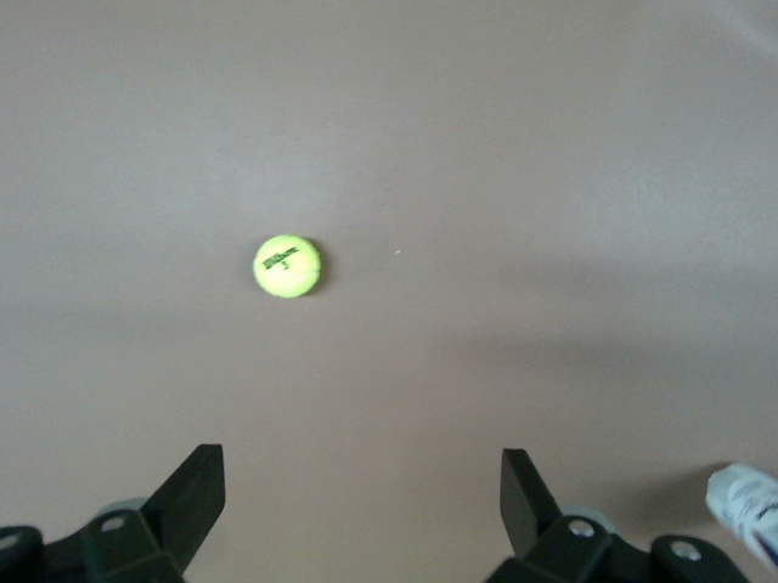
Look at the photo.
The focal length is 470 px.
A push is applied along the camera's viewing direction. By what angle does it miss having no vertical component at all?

82 degrees

